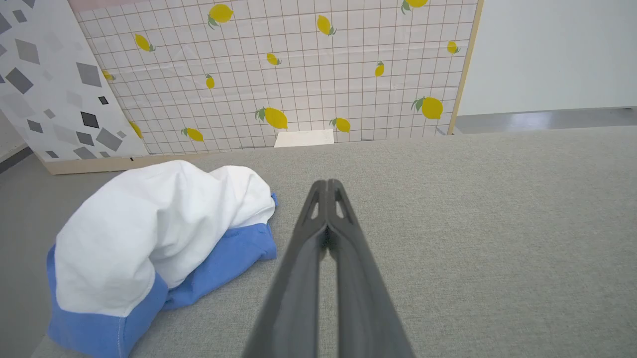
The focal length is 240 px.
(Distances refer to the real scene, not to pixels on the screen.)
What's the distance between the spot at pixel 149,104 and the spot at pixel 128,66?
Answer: Approximately 14.1 cm.
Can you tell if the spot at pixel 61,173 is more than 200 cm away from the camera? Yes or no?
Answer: No.
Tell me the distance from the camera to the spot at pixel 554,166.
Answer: Approximately 34.2 cm.
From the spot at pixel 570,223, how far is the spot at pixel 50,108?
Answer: Approximately 151.8 cm.
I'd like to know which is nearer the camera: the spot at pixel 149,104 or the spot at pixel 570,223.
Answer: The spot at pixel 570,223.
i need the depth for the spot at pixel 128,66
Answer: Approximately 84.8 cm.
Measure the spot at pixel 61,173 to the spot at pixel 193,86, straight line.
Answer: Approximately 86.9 cm.
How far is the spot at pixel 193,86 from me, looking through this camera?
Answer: Approximately 89.6 cm.
